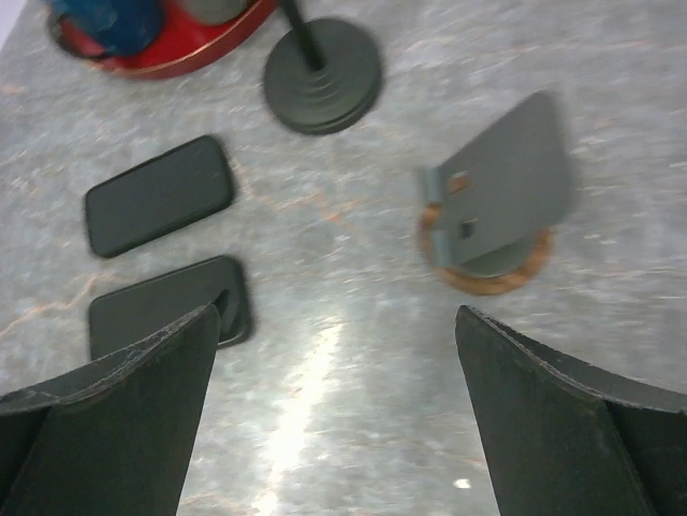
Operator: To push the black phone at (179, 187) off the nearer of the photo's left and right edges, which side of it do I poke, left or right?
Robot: right
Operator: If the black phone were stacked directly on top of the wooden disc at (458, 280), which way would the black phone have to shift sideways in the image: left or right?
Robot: right
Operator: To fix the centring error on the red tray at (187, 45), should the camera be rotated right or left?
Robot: left
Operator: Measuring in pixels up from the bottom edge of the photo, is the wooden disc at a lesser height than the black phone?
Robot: yes
